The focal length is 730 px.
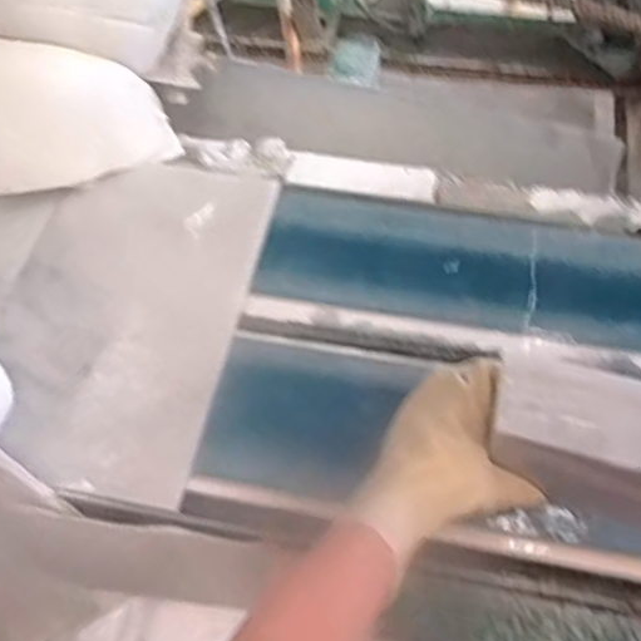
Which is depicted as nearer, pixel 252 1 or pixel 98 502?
pixel 98 502

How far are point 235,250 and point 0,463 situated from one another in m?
0.25

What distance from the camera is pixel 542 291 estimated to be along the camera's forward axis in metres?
0.61

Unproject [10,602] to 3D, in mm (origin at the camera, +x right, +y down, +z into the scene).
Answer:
(-229, 206, 585)

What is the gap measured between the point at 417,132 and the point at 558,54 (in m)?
0.97

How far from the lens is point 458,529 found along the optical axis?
1.747 feet

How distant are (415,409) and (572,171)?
410mm

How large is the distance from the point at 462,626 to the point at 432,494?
10.3 cm

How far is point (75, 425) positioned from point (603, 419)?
0.39 metres

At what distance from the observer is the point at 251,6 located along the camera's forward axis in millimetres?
1691

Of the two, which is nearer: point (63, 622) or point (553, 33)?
point (63, 622)

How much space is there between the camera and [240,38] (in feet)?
5.69

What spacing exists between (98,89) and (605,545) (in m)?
0.56

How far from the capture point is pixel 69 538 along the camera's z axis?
1.843ft

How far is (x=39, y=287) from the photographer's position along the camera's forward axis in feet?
2.12

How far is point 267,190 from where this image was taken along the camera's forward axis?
26.88 inches

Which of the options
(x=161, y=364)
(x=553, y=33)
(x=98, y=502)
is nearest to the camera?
(x=98, y=502)

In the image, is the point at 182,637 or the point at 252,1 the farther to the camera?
the point at 252,1

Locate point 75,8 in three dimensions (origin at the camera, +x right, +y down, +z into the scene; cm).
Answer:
(-21.4, -27.3, 61.7)

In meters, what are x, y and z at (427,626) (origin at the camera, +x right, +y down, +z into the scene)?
(0.072, 0.201, 0.511)

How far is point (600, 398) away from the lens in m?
0.46

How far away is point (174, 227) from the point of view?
67.4 centimetres

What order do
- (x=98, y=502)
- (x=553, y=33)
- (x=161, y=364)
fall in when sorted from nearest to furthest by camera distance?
(x=98, y=502) < (x=161, y=364) < (x=553, y=33)
